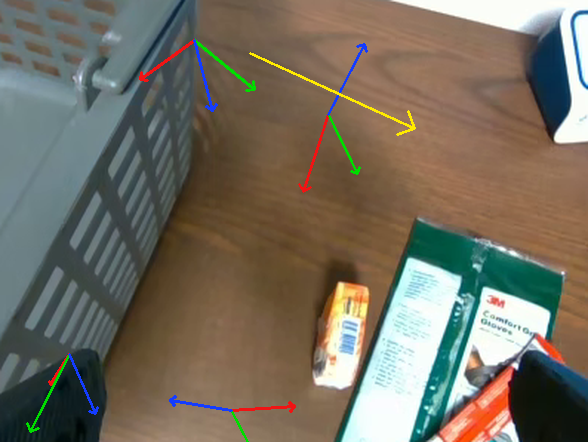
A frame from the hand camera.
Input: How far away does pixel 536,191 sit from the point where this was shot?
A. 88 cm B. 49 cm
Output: B.
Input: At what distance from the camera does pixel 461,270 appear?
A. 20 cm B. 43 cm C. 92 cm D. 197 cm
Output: B.
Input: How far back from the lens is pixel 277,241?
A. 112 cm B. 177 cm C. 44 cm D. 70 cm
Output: C.
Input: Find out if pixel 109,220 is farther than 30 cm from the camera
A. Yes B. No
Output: B.
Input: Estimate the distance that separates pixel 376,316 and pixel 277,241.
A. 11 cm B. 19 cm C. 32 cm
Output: A.
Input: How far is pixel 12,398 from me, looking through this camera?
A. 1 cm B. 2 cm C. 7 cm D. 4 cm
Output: C.
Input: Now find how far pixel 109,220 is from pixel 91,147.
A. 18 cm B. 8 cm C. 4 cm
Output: B.
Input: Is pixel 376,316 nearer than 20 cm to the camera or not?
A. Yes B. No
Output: B.
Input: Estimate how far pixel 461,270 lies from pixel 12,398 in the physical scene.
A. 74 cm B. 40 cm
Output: B.
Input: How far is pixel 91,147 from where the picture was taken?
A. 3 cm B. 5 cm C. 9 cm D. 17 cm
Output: D.
